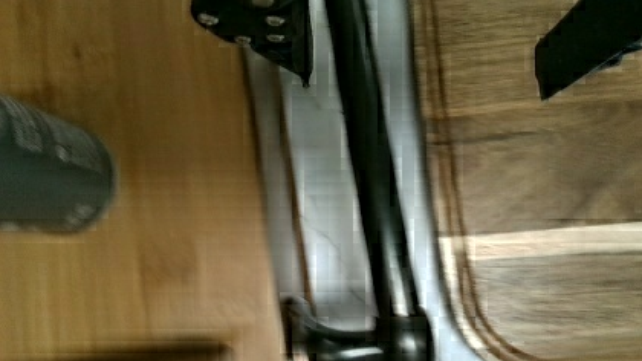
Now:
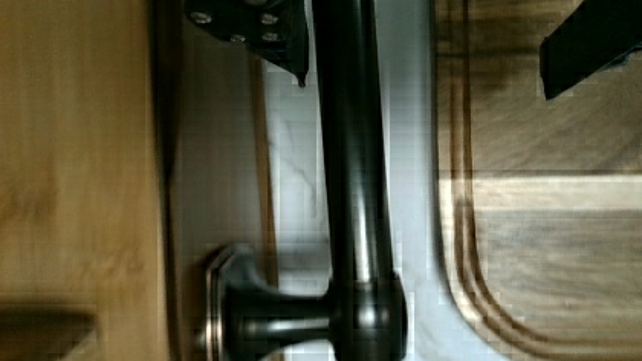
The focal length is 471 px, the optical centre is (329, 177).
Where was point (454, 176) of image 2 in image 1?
[451, 234]
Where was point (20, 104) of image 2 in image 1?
[169, 201]
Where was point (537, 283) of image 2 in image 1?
[524, 315]
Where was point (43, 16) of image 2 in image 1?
[184, 142]
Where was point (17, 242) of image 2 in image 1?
[169, 297]
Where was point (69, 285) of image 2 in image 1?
[209, 324]
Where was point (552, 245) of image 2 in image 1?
[533, 284]
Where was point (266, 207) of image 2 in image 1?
[304, 269]
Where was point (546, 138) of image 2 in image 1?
[517, 201]
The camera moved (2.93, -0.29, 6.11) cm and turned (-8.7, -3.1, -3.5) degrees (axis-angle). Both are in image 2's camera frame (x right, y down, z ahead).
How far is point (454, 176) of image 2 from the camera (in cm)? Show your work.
Same point in image 1: (451, 234)
Lens distortion: small
Corrected for the turn = (451, 234) rotated by (8.7, 3.1, 3.5) degrees = (476, 171)
Shift in x = 476 - 454 = 22 px
Pixels from centre = 476 - 329 = 147 px
Depth = (focal length · move right - pixels from centre · move ahead) / shift = (471 · 2.93 - 147 · 6.11) / 22 = (1380.03 - 898.17) / 22 = 481.86 / 22 = 21.9 cm
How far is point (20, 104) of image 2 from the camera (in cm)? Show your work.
Same point in image 1: (169, 201)
Lens distortion: small
Corrected for the turn = (169, 201) rotated by (8.7, 3.1, 3.5) degrees = (197, 121)
Shift in x = 197 - 20 = 177 px
Pixels from centre = 197 - 329 = -132 px
Depth = (focal length · move right - pixels from centre · move ahead) / shift = (471 · 2.93 - (-132) · 6.11) / 177 = (1380.03 - (-806.52)) / 177 = 2186.55 / 177 = 12.4 cm
